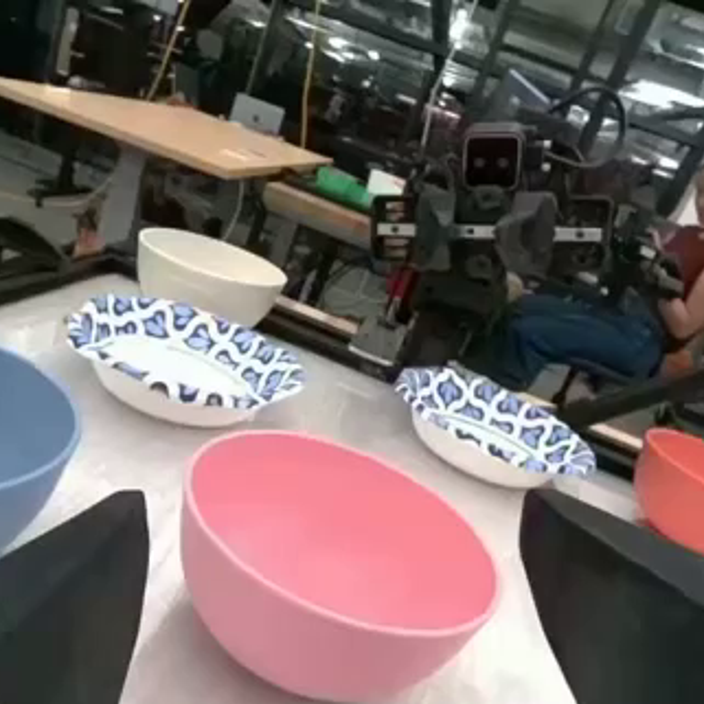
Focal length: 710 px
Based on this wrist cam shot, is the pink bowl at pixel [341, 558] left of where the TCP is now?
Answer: no
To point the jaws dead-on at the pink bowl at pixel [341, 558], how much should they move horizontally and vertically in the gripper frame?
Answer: 28 millimetres to the right, 158 millimetres down
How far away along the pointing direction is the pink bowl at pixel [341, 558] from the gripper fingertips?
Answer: 240 millimetres
